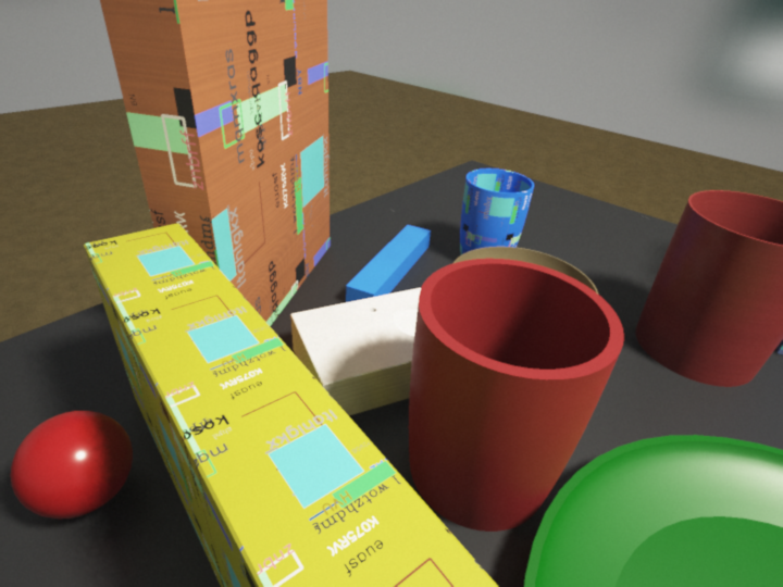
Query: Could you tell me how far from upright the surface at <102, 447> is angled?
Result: roughly 40°
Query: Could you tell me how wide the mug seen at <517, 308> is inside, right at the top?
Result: roughly 68 millimeters
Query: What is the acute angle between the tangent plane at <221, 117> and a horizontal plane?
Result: roughly 90°
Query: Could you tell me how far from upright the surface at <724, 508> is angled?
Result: roughly 72°
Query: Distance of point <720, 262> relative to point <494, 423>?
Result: roughly 186 millimeters
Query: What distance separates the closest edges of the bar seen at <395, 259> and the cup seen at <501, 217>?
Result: roughly 27 millimeters
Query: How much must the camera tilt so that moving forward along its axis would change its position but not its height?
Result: roughly 34°
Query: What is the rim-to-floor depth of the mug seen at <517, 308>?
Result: roughly 95 millimeters
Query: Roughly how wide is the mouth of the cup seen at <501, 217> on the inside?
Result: roughly 50 millimeters
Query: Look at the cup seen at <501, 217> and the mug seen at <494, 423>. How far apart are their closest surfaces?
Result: roughly 116 millimeters
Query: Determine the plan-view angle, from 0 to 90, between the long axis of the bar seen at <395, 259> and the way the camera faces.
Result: roughly 22°
